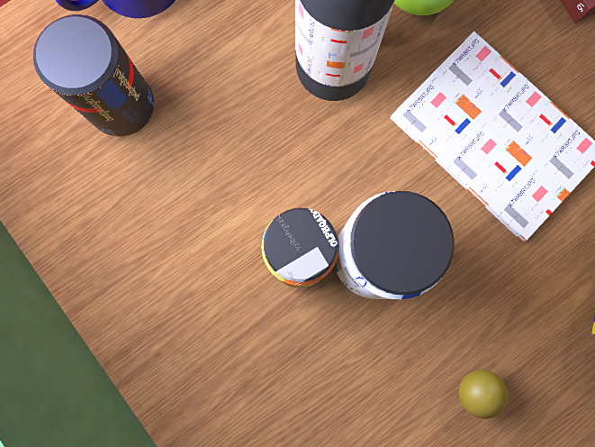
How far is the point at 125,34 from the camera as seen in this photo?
574 millimetres

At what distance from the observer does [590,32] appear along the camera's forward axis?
1.890 feet

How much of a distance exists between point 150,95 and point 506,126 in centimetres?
34.7

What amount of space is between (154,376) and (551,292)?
0.387 meters

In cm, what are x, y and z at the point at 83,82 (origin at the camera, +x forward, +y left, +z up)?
(44.0, 16.5, 10.8)

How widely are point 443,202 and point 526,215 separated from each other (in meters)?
0.079

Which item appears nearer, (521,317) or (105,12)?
(521,317)

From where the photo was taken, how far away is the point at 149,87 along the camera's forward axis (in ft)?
1.821

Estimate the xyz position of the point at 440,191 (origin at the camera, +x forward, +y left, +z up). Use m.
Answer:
(0.554, -0.141, 0.031)

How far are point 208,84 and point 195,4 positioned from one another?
86mm

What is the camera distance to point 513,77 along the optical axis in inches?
22.02

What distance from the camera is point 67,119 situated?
0.562 meters

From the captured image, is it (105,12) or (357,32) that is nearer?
(357,32)

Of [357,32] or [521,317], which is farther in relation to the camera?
[521,317]

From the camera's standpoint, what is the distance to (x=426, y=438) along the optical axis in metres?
0.524

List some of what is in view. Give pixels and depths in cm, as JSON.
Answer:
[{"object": "book", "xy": [499, 136], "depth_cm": 55.1}, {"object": "jar", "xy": [394, 246], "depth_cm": 40.2}]

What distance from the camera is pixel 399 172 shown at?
55.6 cm

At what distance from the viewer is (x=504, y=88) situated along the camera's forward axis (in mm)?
558
